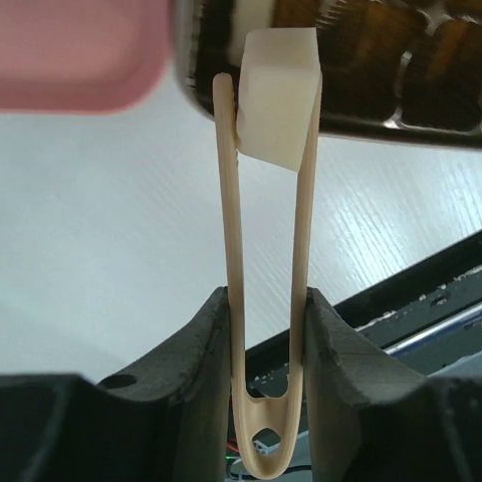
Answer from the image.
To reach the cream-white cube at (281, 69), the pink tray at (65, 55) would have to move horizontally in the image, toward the right.
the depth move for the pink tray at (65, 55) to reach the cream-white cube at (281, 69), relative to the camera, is closer
